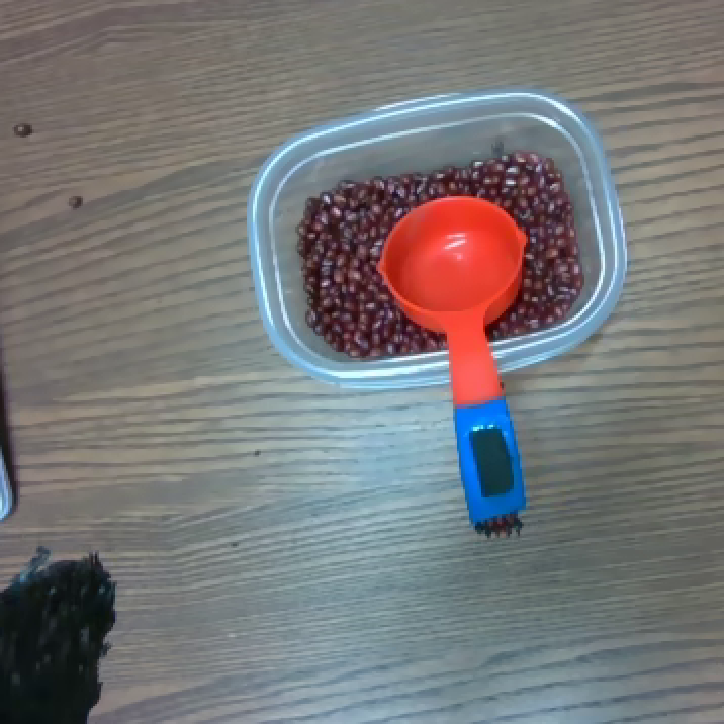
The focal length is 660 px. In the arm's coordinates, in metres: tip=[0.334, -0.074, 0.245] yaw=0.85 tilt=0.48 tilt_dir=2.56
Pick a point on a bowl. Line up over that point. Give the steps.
Bowl: pixel (429, 134)
Where the gripper would land: (466, 465)
Offset right in the image ≈ -0.018 m
Offset up in the image ≈ 0.142 m
Image right, in the arm's axes = (cos(yaw), sin(yaw)) = (cos(0.85), sin(0.85)) = (0.660, 0.751)
Image up, in the arm's axes = (-sin(yaw), cos(yaw)) = (-0.751, 0.660)
Move = offset right × image right + offset up × image up = -0.018 × (0.660, 0.751) + 0.142 × (-0.751, 0.660) = (-0.119, 0.080) m
New position = tip + move = (0.334, -0.074) + (-0.119, 0.080) = (0.215, 0.006) m
Length of the move = √((-0.119)² + 0.080²) = 0.143 m
Lined up already (within 0.02 m)? 0.143 ≥ 0.02, so no
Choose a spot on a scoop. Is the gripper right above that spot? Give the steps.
Scoop: pixel (456, 241)
Where the gripper would land: (466, 465)
Offset right in the image ≈ -0.007 m
Offset up in the image ≈ 0.100 m
Image right, in the arm's axes = (cos(yaw), sin(yaw)) = (cos(0.85), sin(0.85)) = (0.660, 0.751)
Image up, in the arm's axes = (-sin(yaw), cos(yaw)) = (-0.751, 0.660)
Move = offset right × image right + offset up × image up = -0.007 × (0.660, 0.751) + 0.100 × (-0.751, 0.660) = (-0.080, 0.061) m
New position = tip + move = (0.334, -0.074) + (-0.080, 0.061) = (0.254, -0.013) m
Length of the move = √((-0.080)² + 0.061²) = 0.101 m
Lined up (within 0.02 m)? 0.101 ≥ 0.02, so no
